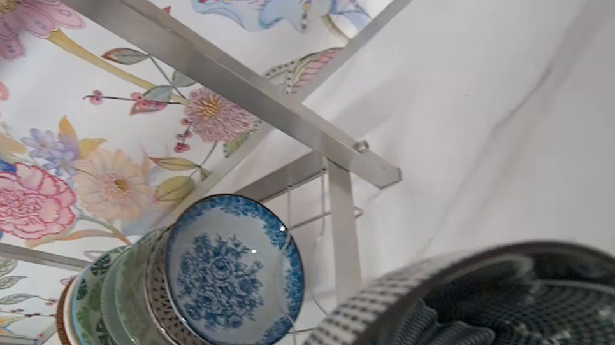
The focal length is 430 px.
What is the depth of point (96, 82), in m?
0.474
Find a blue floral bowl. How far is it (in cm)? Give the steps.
Pixel: (234, 276)
Edges: (167, 273), (303, 273)
Size in pixels = 303 − 167 = 136 px
Real size ≈ 11.1 cm
Depth = focal length × real size ÷ size in pixels = 430 × 11.1 ÷ 136 = 35.1 cm
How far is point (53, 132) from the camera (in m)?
0.519
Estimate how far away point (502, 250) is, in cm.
8.9
